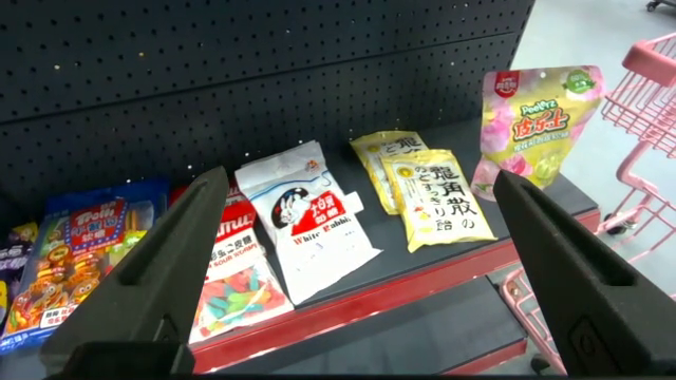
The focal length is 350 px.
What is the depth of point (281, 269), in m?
0.46
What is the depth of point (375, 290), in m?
0.46
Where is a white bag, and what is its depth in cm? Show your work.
Position in the image: (292, 190)
Endpoints: (268, 158), (337, 278)
Apparent size = sqrt((337 - 268)^2 + (278 - 158)^2) = 138 px
Actual size: about 20.5 cm
Distance = focal length * actual size / apparent size = 350 * 20.5 / 138 = 52.0 cm
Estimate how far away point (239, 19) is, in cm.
44.7
